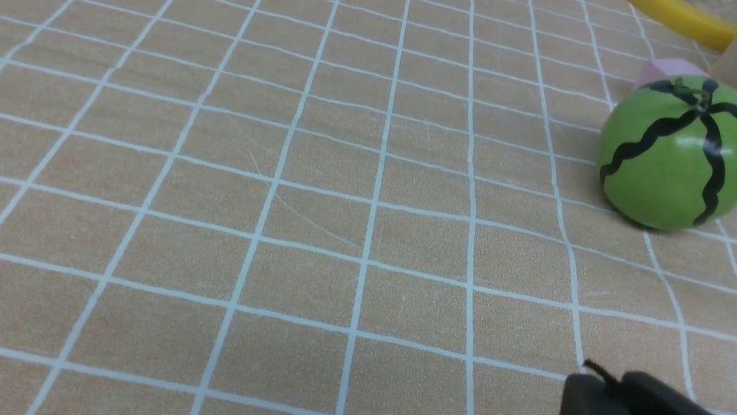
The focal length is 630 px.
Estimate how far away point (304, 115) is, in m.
0.338
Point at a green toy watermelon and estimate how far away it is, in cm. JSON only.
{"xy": [681, 152], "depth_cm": 29.0}
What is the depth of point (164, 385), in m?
0.214
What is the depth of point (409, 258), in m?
0.282
